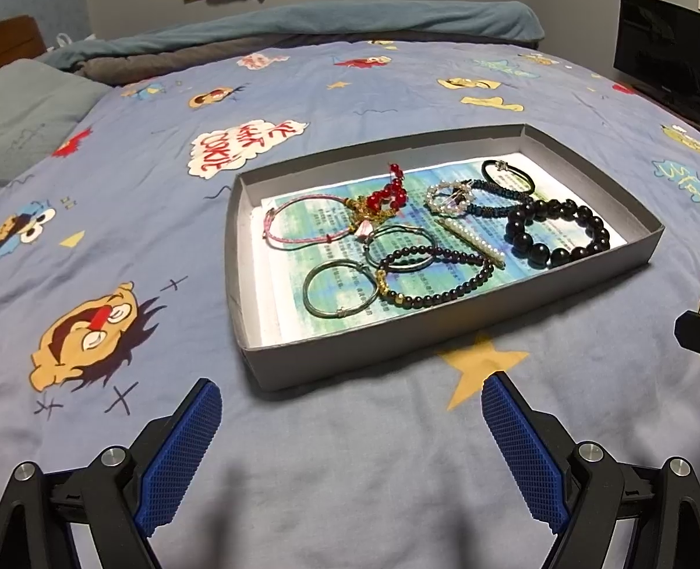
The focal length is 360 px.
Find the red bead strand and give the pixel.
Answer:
(391, 193)

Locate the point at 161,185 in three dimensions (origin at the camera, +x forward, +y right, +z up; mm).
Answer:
(342, -206, 108)

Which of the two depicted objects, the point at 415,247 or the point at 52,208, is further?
the point at 52,208

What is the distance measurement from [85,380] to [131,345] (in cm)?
4.0

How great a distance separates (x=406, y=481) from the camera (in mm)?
145

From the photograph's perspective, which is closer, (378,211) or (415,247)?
(415,247)

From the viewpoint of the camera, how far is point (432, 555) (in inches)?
4.92

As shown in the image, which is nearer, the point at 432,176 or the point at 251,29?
the point at 432,176

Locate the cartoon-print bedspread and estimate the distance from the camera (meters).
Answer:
(132, 224), 0.294 meters

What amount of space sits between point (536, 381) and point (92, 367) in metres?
0.263

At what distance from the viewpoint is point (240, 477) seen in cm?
14.2

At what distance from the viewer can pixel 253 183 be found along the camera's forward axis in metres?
0.292

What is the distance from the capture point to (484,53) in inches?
31.84

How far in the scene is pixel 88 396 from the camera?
16.2 centimetres

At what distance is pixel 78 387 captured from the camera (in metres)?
0.167

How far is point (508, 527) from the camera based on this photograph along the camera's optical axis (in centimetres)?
13.2

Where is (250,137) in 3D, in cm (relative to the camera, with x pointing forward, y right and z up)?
(40.8, -12.4, 18.2)

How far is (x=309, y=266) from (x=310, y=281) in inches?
0.56

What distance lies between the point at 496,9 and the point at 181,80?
1093 millimetres
